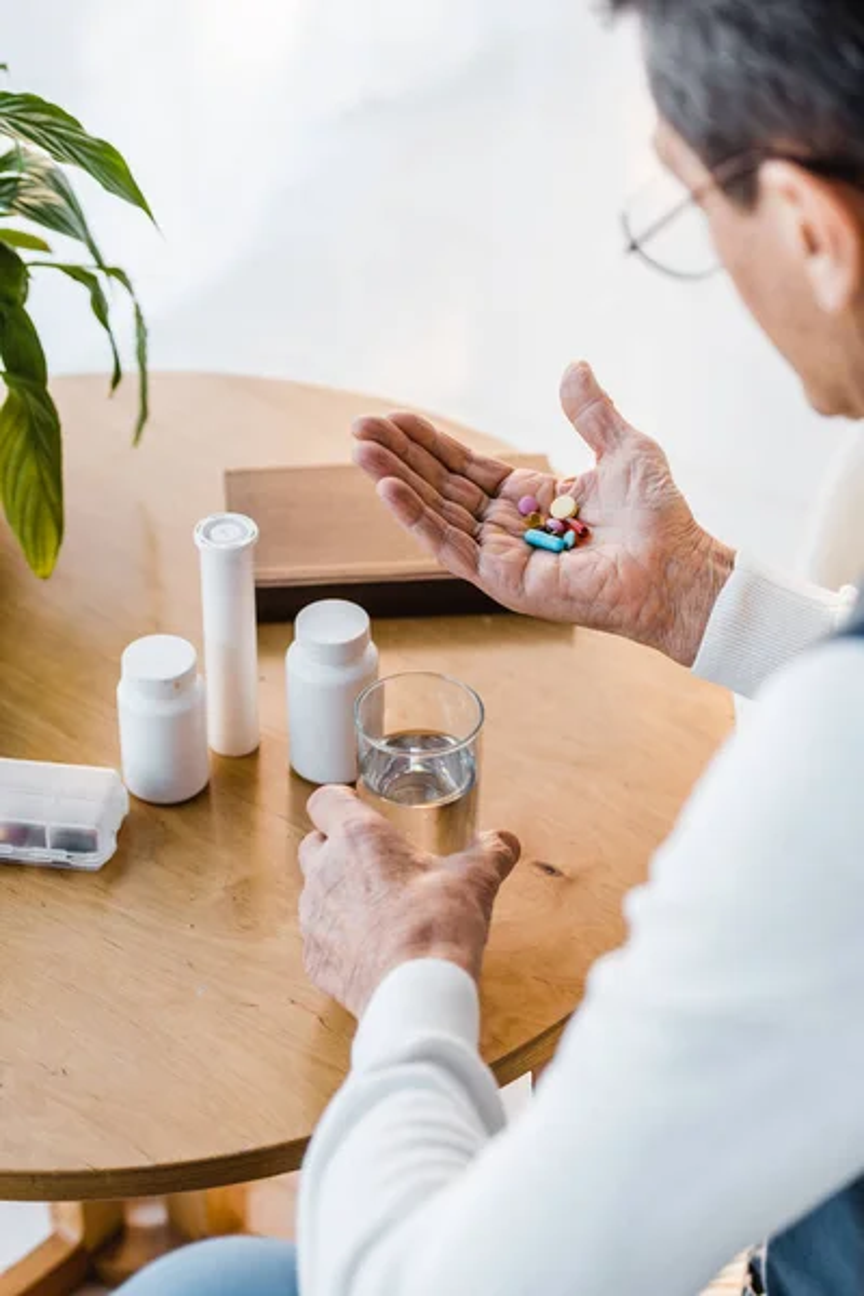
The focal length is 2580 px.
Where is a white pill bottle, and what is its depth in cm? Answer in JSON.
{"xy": [327, 687], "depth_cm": 127.5}
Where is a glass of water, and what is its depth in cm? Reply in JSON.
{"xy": [422, 757], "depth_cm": 122.2}
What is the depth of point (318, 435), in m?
1.590
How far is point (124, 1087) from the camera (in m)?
1.161
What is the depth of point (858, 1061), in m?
0.927
